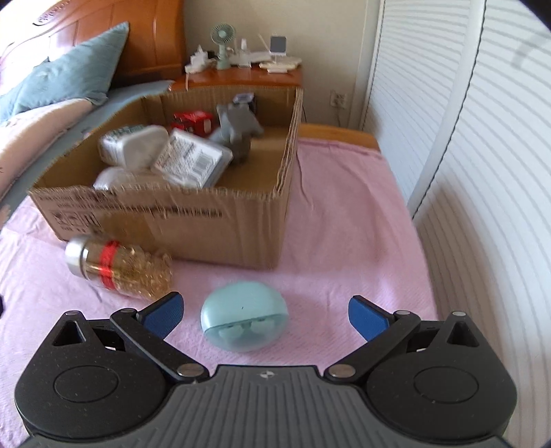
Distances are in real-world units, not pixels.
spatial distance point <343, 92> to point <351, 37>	294 millimetres.
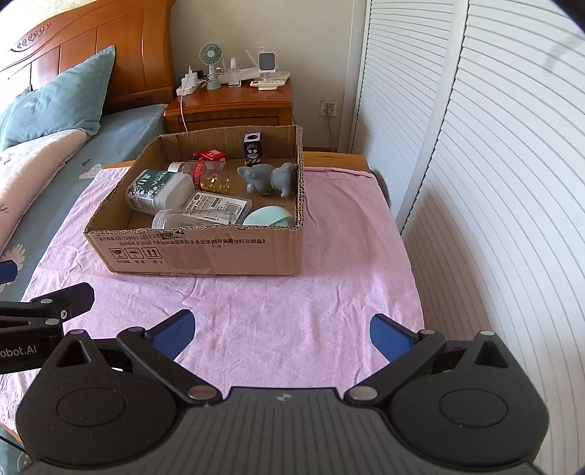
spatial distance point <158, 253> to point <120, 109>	1089 millimetres.
